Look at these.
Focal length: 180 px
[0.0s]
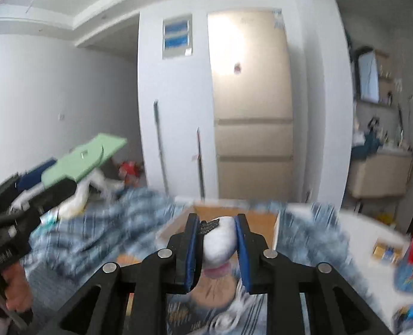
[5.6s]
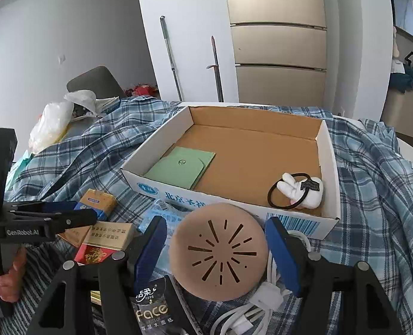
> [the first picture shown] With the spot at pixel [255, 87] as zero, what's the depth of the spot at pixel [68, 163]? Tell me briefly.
-90.5 cm.
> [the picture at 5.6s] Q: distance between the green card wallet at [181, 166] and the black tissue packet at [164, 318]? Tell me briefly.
About 18.6 cm apart.
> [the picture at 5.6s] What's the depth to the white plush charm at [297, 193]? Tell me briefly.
Its depth is about 16.7 cm.
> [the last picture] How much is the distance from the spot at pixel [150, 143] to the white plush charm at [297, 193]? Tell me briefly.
They're about 20.1 cm apart.
